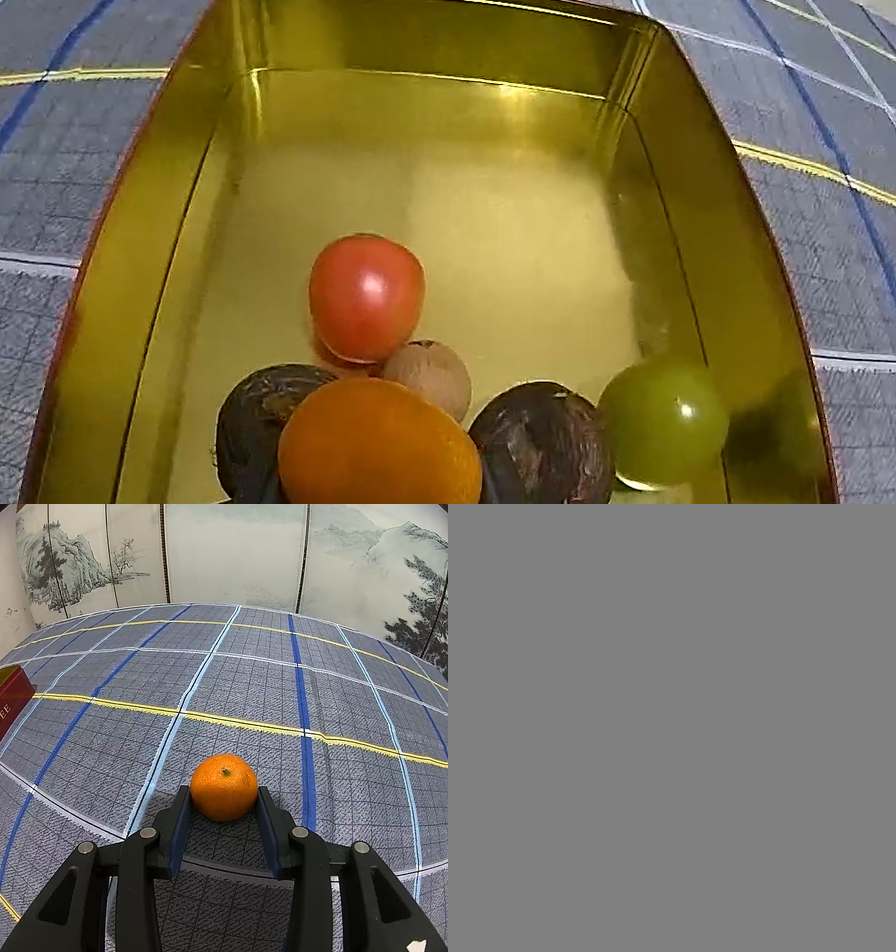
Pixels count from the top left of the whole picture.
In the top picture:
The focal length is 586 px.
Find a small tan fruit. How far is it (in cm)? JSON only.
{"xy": [433, 375], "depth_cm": 14.0}
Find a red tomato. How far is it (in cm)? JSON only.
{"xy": [366, 295], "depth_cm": 14.7}
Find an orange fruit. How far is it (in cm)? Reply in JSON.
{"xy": [377, 466], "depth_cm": 9.6}
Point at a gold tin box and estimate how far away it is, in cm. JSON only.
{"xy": [149, 269], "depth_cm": 16.1}
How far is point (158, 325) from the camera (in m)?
0.168
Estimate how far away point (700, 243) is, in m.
0.177
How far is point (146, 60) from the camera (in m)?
0.244
